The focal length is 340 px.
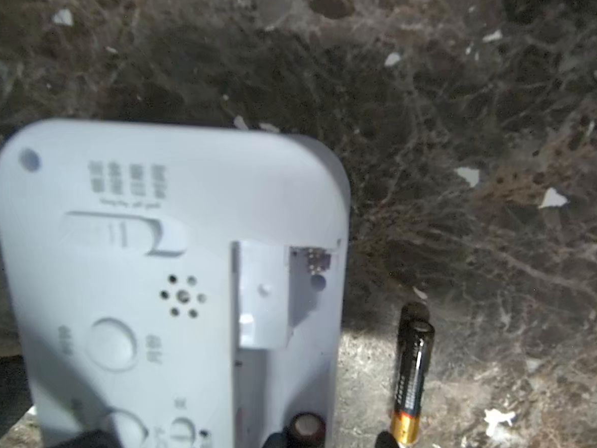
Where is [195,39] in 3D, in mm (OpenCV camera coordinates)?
(-30, -51, 110)

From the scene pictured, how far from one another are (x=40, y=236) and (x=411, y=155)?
0.321 feet

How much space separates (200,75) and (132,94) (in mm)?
23

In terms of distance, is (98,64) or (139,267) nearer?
(139,267)

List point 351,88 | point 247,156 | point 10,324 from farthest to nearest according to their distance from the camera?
point 10,324
point 351,88
point 247,156

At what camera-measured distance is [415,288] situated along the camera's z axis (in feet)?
0.378

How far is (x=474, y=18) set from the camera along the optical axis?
0.098 metres

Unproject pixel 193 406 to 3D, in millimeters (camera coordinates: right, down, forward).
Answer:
(-25, 41, 81)

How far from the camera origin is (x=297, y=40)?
106 millimetres

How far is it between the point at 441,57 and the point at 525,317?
0.086 meters

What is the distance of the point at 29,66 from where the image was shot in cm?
11.9

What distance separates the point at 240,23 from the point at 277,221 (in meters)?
0.068

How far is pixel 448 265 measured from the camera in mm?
112

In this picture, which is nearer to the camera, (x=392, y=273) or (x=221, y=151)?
(x=221, y=151)

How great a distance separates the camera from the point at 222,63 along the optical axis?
0.362 ft

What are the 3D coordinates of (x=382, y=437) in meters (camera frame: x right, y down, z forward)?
(0.022, 0.052, 0.083)

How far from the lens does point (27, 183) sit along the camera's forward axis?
0.075 m

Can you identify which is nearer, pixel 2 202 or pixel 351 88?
pixel 2 202

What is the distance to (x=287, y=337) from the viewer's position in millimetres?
77

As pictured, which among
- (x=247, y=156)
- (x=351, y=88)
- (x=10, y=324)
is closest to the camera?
(x=247, y=156)

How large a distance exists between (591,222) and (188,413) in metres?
0.131

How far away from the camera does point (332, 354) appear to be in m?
0.081

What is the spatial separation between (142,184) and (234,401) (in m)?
0.050
